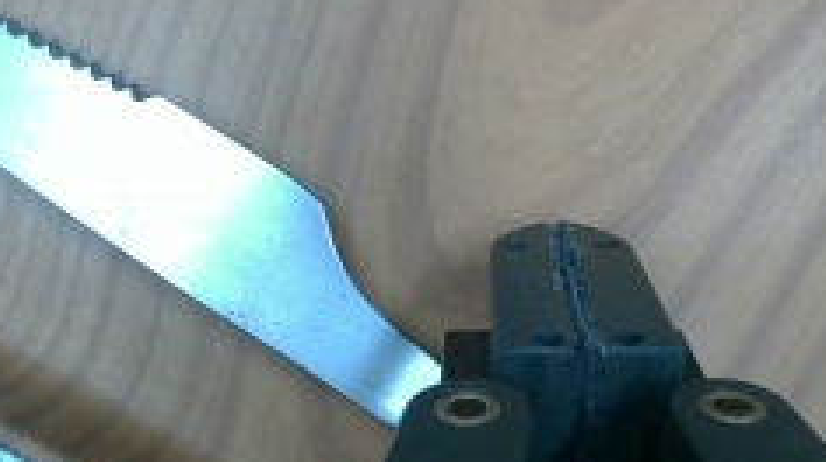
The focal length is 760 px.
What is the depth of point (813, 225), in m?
0.113
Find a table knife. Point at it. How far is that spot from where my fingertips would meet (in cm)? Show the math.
Where the fingertips would meet: at (568, 332), depth ≈ 11.2 cm
Table knife: at (110, 176), depth ≈ 10.4 cm
Ahead = object depth − fingertip depth = 10.4 − 11.2 = -0.8 cm
Right of the fingertips ≈ -6.3 cm
Down from the fingertips ≈ -2.1 cm
Straight-line distance = √(ahead² + right² + down²) = √((-0.8)² + (-6.3)² + (-2.1)²) = 6.7 cm
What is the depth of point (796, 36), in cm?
11.3
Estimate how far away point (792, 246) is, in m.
0.113
